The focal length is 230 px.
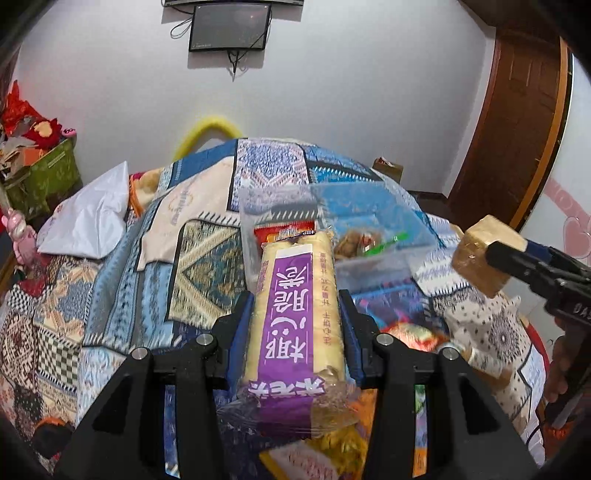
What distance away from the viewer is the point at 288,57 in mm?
957

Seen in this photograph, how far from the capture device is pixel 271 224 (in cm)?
37.7

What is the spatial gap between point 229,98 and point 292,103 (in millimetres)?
365

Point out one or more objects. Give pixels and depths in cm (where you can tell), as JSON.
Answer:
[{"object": "long purple-labelled biscuit pack", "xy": [293, 295], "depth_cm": 10.4}, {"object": "clear plastic container", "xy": [369, 236]}]

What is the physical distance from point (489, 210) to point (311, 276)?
212.1 cm

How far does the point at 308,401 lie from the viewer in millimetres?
65

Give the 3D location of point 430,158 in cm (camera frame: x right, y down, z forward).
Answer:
(117.4, -69.7, 165.3)

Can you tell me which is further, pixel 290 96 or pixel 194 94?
pixel 290 96

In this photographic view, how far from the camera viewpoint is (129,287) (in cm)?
27.2

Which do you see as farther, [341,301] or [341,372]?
[341,301]

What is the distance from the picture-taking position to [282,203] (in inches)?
16.19

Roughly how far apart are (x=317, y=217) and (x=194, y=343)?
34.3 centimetres

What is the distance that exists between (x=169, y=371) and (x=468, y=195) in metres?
2.33

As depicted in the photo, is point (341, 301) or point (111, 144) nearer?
point (341, 301)

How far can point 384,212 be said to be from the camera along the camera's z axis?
396mm

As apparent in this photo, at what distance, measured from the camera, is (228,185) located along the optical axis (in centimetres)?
41.3

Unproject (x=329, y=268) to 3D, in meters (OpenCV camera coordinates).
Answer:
(0.018, 0.016, 0.121)

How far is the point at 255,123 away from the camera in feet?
3.90
